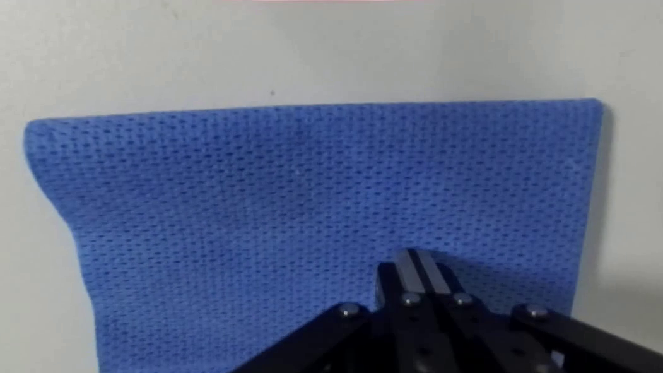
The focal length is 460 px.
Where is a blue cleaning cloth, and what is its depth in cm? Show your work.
Location: (239, 210)
Endpoints: (81, 268), (582, 239)
Size in the image = √((582 − 81)² + (268 − 239)²) = 502 px
True size ≈ 19.1 cm
Distance from the camera = focal length × true size / size in the image = 460 × 19.1 / 502 = 17.5 cm
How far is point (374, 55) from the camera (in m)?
0.160
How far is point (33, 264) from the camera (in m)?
0.185
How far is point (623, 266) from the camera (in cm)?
20.1
